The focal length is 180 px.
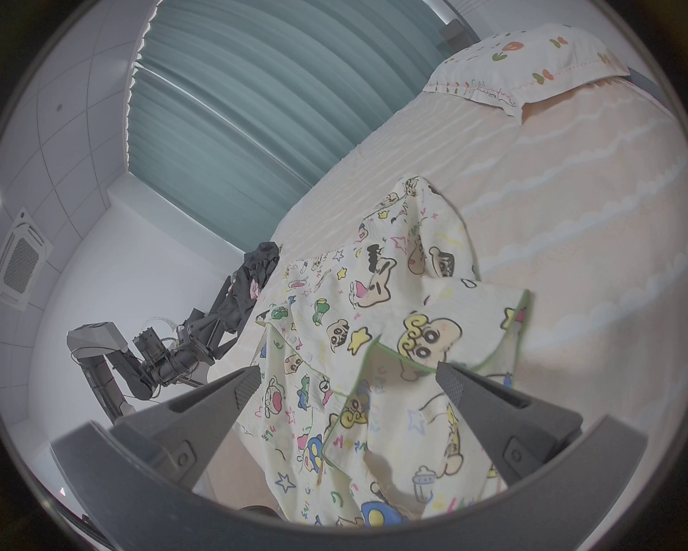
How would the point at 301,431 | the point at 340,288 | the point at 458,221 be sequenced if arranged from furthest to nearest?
1. the point at 340,288
2. the point at 301,431
3. the point at 458,221

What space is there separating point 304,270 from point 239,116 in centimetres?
166.5

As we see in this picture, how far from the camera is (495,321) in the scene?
9.4cm

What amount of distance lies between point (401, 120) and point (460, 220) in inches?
29.44

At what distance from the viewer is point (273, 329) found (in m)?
0.345

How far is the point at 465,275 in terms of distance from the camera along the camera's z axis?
145mm

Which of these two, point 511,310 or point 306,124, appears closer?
point 511,310

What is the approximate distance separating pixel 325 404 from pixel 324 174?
1.700 metres

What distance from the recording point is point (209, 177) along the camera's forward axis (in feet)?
5.420

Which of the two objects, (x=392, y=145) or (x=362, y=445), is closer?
(x=362, y=445)

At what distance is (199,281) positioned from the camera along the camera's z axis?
2375 millimetres

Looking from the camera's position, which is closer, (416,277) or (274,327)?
(416,277)

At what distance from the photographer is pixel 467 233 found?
173mm

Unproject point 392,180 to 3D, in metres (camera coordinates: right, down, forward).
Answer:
(0.109, -0.211, 0.380)

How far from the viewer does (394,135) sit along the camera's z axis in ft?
1.859

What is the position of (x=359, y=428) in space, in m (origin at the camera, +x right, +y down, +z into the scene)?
(0.016, 0.149, 0.149)

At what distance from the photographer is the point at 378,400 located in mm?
153

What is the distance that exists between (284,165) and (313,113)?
53.6cm

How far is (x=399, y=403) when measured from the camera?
5.37 inches

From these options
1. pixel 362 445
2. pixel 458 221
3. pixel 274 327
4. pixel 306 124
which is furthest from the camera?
pixel 306 124

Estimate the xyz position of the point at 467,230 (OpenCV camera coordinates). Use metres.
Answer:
(0.134, -0.048, 0.174)

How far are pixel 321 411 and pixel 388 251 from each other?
200mm

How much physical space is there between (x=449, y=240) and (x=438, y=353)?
12.0 centimetres
